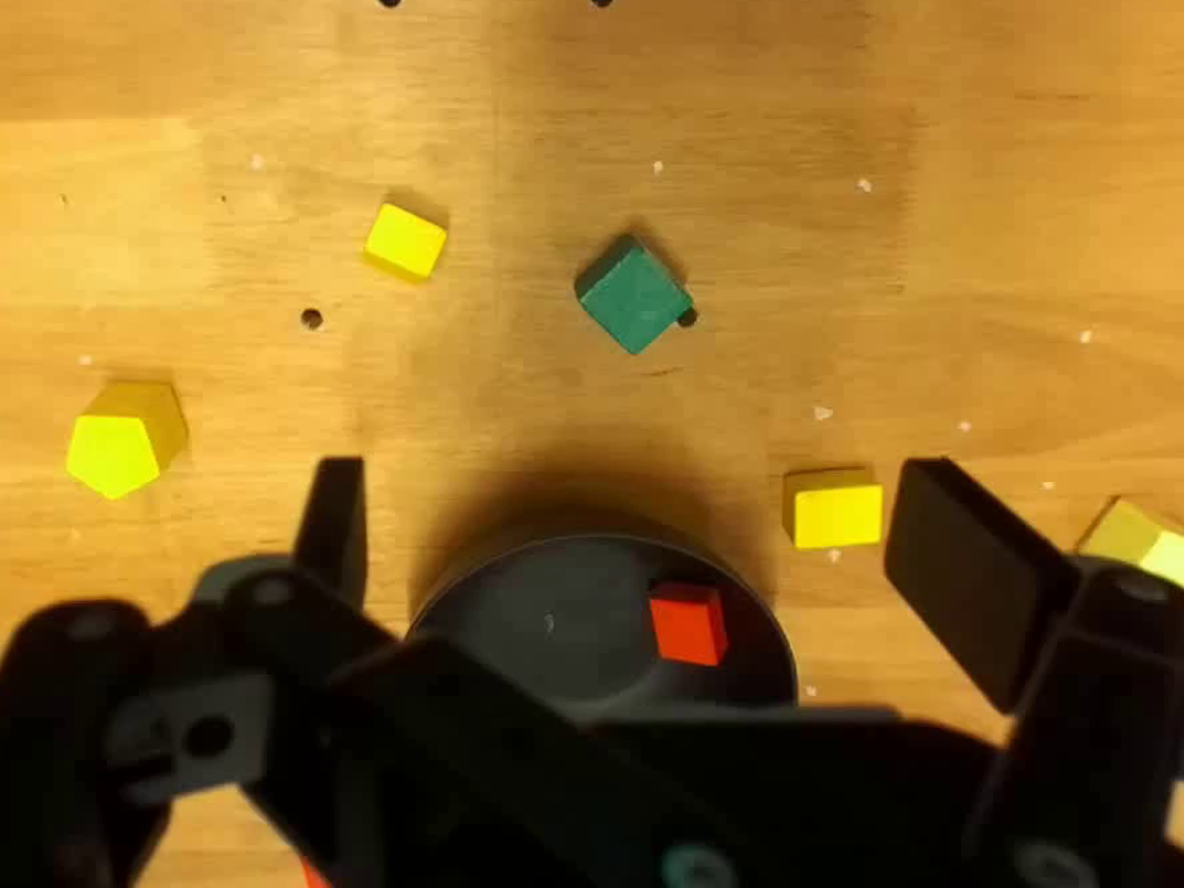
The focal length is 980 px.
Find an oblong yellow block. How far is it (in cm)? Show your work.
Position in the image: (836, 518)
Endpoints: (832, 469), (832, 548)
Size in the image = 548 - 469 = 79 px
True size ≈ 3.4 cm
Distance from the camera = focal length · true size / size in the image = 980 · 3.4 / 79 = 42.2 cm
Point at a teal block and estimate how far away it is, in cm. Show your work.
Position in the image: (634, 295)
Endpoints: (599, 255), (665, 330)
Size in the image = √((665 - 599)² + (330 - 255)²) = 100 px
True size ≈ 4.0 cm
Distance from the camera = focal length · true size / size in the image = 980 · 4.0 / 100 = 39.2 cm
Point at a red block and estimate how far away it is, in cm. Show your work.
Position in the image: (690, 626)
Endpoints: (689, 584), (689, 662)
Size in the image = 662 - 584 = 78 px
True size ≈ 3.7 cm
Distance from the camera = focal length · true size / size in the image = 980 · 3.7 / 78 = 46.5 cm
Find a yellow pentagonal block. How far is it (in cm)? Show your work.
Position in the image: (112, 453)
Endpoints: (85, 487), (171, 383)
Size in the image = √((171 - 85)² + (487 - 383)²) = 135 px
True size ≈ 5.6 cm
Distance from the camera = focal length · true size / size in the image = 980 · 5.6 / 135 = 40.7 cm
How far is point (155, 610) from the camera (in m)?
0.478
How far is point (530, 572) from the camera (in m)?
0.459
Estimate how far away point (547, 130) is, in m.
0.388
